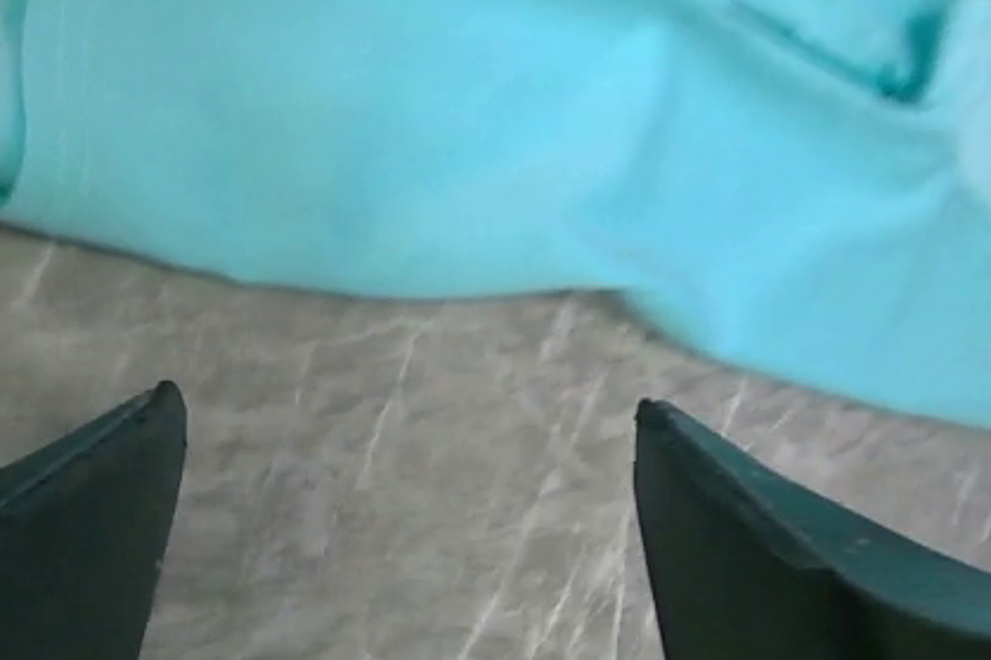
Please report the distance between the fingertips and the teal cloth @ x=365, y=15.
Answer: 13.9 centimeters.
